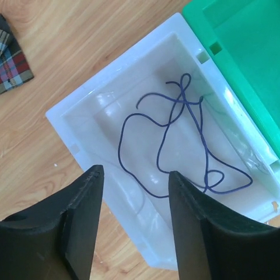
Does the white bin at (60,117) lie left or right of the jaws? Left
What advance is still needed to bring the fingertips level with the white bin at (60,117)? Approximately 5.1 cm
